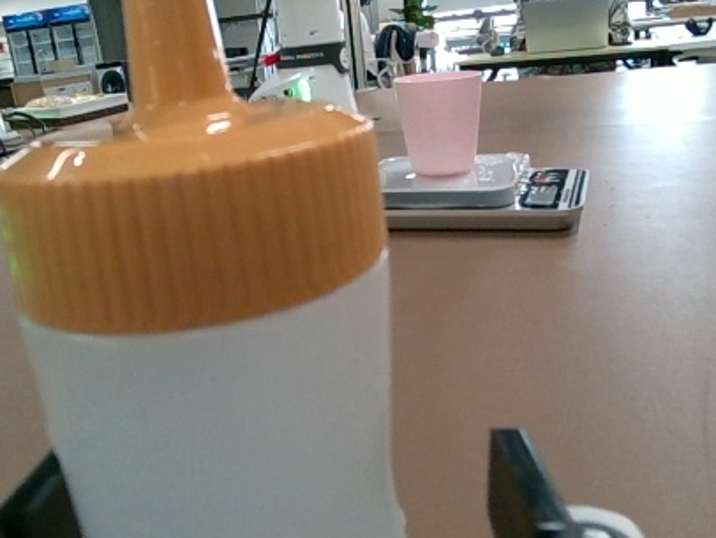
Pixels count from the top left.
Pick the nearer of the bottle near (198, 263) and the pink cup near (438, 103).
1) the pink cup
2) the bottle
2
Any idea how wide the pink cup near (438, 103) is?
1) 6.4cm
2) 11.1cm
1
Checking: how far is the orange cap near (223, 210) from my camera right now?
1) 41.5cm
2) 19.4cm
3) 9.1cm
3
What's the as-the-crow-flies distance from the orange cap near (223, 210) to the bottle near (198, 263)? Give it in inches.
0.3in
